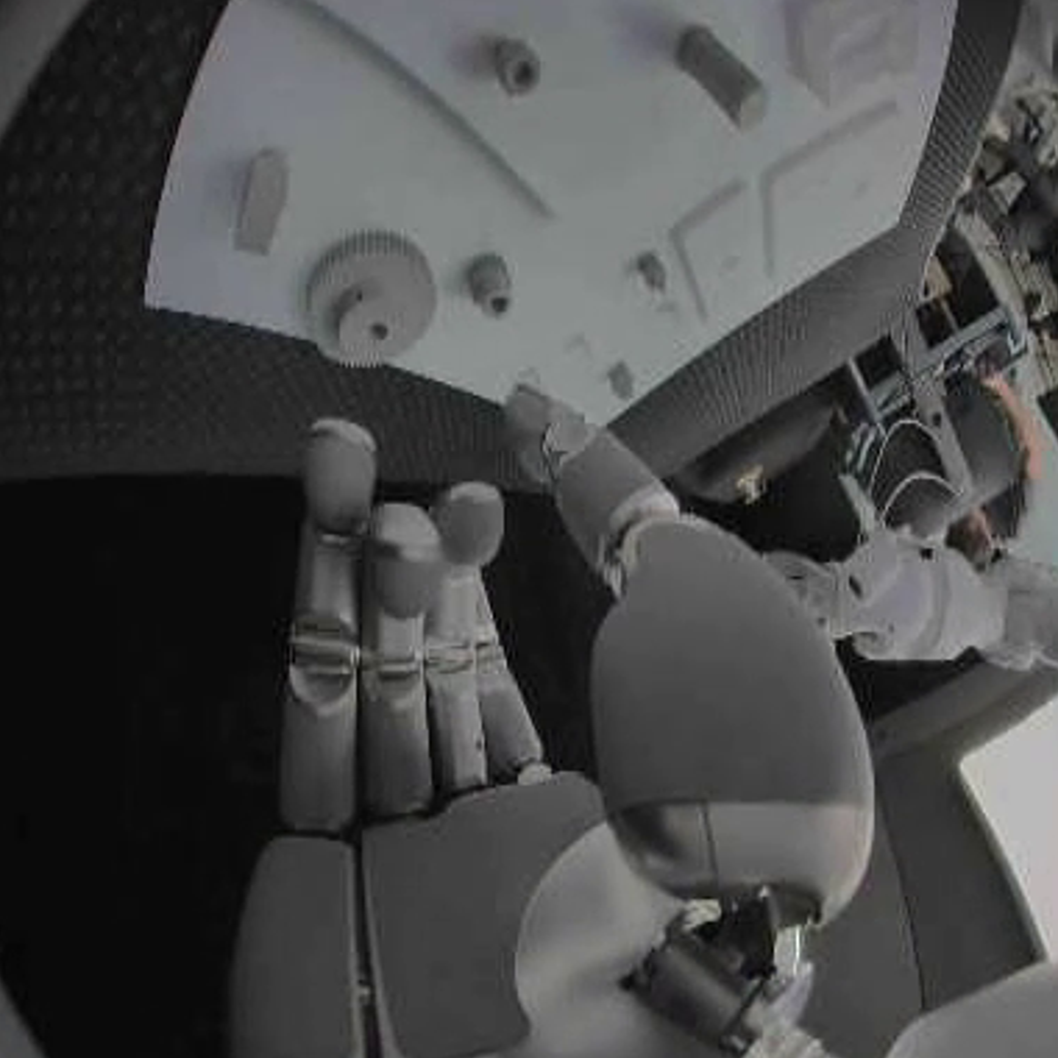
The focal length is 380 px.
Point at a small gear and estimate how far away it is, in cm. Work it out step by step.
Pixel: (368, 299)
Edges: (370, 232), (370, 363)
Size in the image = 363 - 232 = 131 px
Real size ≈ 4.9 cm
Depth = focal length · real size / size in the image = 380 · 4.9 / 131 = 14.2 cm
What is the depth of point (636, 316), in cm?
25.4
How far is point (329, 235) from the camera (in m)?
0.11
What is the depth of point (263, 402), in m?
0.17
